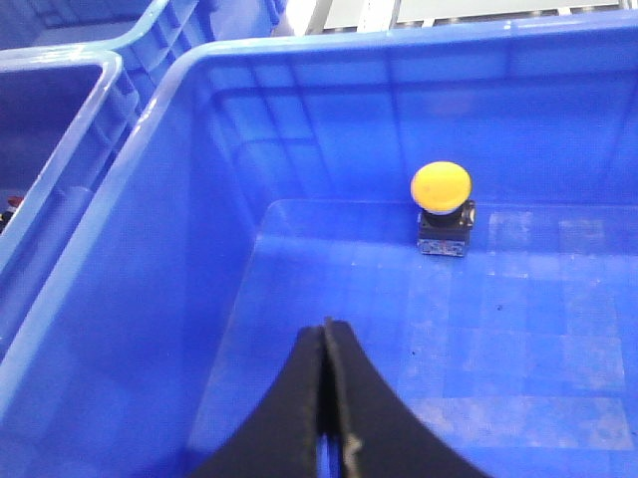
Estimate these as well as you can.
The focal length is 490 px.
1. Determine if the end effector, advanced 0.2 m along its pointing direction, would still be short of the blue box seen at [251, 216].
yes
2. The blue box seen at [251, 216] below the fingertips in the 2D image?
no
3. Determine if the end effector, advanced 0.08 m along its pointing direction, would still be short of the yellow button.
yes
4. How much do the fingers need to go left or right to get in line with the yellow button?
0.078 m to the right
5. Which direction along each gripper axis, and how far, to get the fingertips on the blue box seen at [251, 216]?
0.056 m to the left, 0.062 m down, 0.285 m forward
